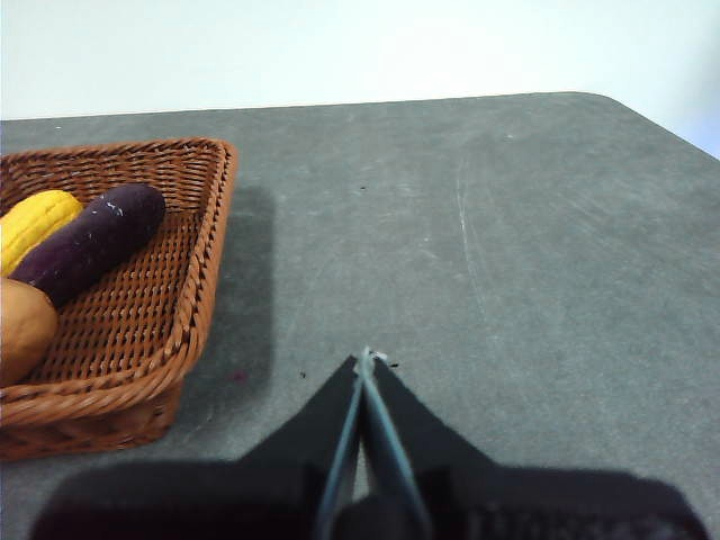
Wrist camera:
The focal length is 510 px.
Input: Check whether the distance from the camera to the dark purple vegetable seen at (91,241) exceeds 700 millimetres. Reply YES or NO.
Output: NO
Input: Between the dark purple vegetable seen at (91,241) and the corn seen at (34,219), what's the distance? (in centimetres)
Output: Around 5.1 centimetres, point to point.
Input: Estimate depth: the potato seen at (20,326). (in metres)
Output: About 0.238 metres from the camera.
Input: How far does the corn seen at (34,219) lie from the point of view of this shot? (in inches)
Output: Its depth is about 13.3 inches.
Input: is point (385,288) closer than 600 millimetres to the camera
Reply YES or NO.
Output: YES
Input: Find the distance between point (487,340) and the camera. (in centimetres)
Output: 30.9 centimetres or so.
